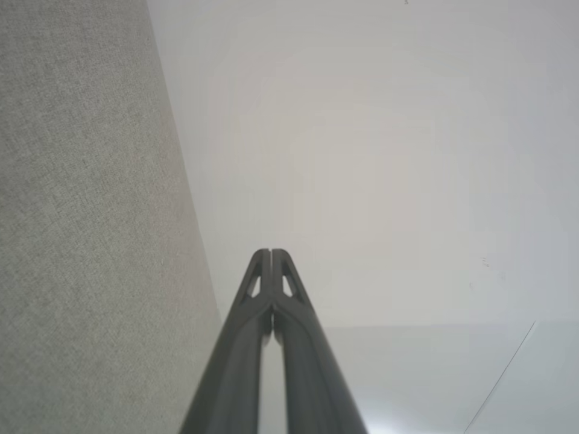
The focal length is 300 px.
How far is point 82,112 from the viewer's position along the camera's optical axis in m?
0.183

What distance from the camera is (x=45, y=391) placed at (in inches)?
5.88

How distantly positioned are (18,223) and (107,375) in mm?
122

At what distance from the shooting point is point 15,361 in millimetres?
134

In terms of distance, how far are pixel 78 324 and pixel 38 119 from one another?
0.122 meters

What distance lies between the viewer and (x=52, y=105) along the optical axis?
0.158 metres

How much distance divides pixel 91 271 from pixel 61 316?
3.3 cm

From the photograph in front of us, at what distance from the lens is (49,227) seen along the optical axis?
15.5cm

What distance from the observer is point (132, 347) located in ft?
0.741

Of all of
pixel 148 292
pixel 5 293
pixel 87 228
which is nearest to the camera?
pixel 5 293

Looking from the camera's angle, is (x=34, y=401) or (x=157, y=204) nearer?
(x=34, y=401)

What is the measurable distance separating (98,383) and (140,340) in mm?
49

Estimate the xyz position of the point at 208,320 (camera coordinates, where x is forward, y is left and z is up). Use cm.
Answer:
(41.8, 11.5, -14.7)

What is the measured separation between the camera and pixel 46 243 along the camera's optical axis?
15.3 centimetres

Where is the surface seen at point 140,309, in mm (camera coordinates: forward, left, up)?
(240, 123, -77)

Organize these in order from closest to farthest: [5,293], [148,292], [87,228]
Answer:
1. [5,293]
2. [87,228]
3. [148,292]

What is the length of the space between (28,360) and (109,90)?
0.187 m

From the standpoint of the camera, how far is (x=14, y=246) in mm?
135

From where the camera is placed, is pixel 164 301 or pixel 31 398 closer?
pixel 31 398

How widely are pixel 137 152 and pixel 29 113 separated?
0.359ft

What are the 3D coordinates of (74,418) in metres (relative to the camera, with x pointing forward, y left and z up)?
(0.168, 0.129, -0.121)

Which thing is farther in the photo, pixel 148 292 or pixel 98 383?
pixel 148 292

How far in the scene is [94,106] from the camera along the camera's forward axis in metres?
0.197
